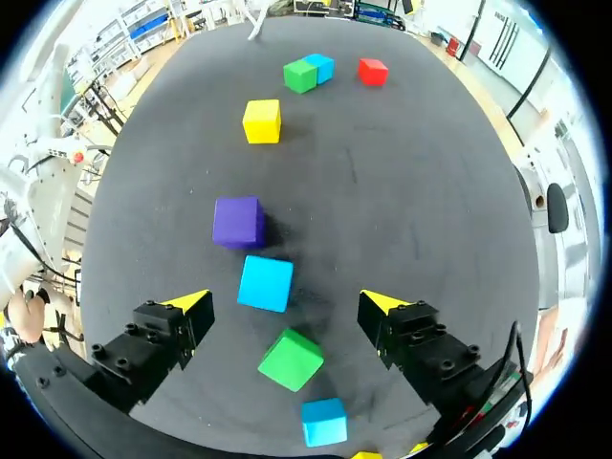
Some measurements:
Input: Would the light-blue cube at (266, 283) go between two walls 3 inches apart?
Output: Yes
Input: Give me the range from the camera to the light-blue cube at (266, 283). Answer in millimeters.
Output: 116
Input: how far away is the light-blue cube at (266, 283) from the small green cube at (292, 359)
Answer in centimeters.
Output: 5.0
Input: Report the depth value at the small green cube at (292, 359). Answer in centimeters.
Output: 10.1
